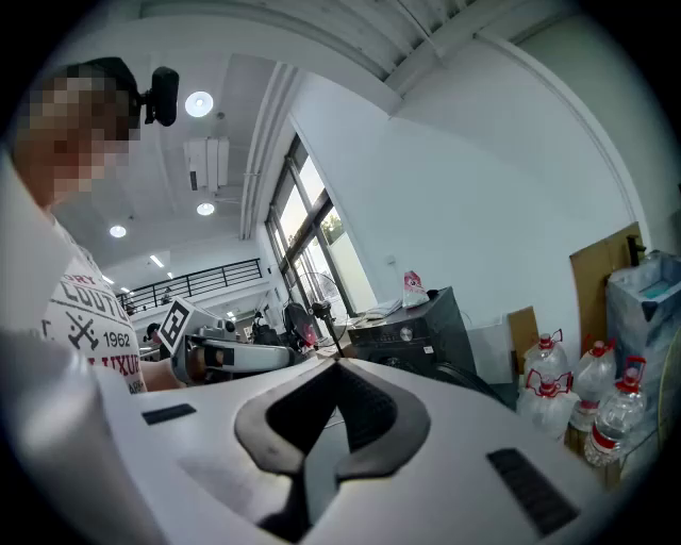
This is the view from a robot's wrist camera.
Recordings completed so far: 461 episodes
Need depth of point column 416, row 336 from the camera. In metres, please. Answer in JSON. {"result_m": 0.65}
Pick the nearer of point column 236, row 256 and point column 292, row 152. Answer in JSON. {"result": "point column 292, row 152"}
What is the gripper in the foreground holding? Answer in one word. Nothing
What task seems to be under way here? Someone seems to be using hand-held grippers near a dark appliance that looks like a washing machine, though the exact task isn't clear.
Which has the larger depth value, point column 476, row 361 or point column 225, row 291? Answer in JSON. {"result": "point column 225, row 291"}
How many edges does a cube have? A cube has 12 edges.
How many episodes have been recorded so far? So far, 461 episodes have been recorded.
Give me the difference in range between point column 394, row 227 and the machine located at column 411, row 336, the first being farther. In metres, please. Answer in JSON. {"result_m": 0.77}
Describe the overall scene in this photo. A fisheye view shows a bright, high-ceilinged room with white walls, tall windows and a railed upper level. A person in a white printed T-shirt stands on the left, and a dark front-loading appliance sits against the wall near the middle. Large clear bottles with red caps and handles are grouped on the right.
